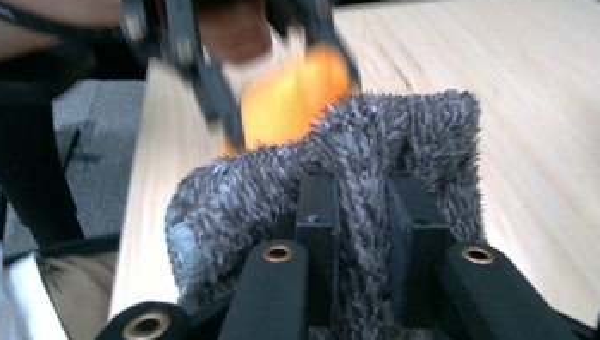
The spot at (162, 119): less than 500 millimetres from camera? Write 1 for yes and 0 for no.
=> 1
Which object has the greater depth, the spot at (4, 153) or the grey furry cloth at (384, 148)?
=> spot at (4, 153)
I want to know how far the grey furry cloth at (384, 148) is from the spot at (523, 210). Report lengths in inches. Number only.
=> 8.8
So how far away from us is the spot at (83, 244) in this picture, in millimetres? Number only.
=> 471
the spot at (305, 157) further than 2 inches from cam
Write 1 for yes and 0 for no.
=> 1
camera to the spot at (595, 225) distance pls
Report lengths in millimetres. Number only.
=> 250
